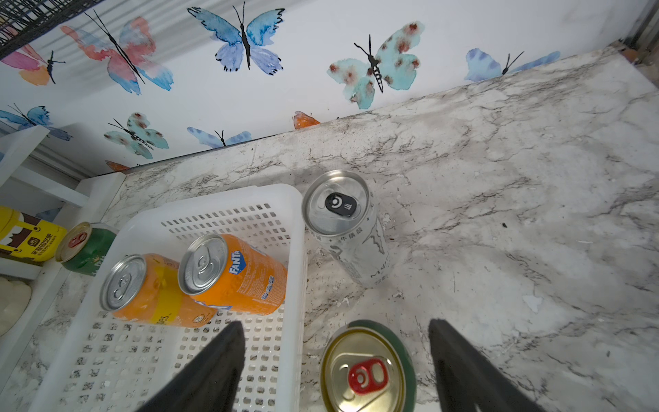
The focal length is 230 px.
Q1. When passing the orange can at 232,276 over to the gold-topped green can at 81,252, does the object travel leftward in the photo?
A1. Yes.

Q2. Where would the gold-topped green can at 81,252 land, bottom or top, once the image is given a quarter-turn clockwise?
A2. Top.

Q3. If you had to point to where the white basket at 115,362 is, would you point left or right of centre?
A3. Left.

